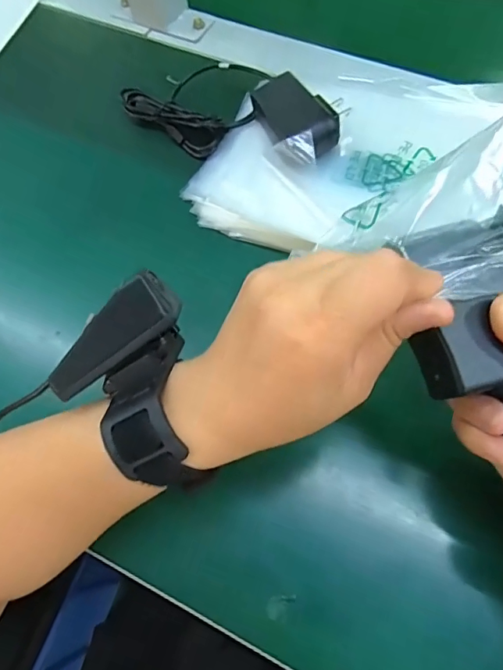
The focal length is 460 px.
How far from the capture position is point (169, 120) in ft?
1.268

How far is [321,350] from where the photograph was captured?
0.524 feet

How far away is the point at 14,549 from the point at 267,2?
0.841 metres

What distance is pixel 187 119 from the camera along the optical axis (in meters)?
0.381

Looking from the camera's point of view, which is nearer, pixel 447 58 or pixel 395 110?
pixel 395 110

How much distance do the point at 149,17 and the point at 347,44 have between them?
53.1 cm

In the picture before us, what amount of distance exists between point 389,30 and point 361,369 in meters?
0.876

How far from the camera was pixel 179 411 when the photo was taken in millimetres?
205

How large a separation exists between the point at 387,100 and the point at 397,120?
0.080 feet

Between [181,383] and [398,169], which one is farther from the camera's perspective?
[398,169]

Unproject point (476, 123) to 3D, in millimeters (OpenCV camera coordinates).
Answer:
(174, -163, 358)

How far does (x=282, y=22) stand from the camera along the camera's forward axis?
0.781 metres

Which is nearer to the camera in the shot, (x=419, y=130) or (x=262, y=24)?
(x=419, y=130)

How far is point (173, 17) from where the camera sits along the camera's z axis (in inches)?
17.60

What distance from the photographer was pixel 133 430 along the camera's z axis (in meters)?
0.204

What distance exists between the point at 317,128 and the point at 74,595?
2.295 feet

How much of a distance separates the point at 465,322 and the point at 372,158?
20.7 centimetres

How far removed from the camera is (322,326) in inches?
6.18

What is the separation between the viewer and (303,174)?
1.122ft

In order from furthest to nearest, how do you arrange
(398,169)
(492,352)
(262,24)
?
1. (262,24)
2. (398,169)
3. (492,352)

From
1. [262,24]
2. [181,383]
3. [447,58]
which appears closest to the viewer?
[181,383]

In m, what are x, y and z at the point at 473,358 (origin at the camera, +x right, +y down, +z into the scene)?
(0.089, 0.009, 0.186)

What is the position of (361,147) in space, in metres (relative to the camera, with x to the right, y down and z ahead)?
(0.083, -0.142, 0.352)
